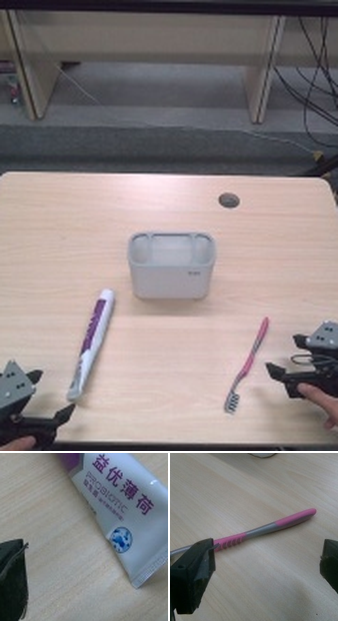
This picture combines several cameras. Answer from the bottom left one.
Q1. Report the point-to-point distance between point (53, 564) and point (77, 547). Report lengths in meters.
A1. 0.015 m

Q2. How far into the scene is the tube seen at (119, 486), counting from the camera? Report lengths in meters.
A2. 0.135 m

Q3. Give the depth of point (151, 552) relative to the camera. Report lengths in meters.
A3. 0.128 m

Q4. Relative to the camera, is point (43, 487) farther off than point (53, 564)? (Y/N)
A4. Y

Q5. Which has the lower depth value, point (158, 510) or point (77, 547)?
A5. point (158, 510)

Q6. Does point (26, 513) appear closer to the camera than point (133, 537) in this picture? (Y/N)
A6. N

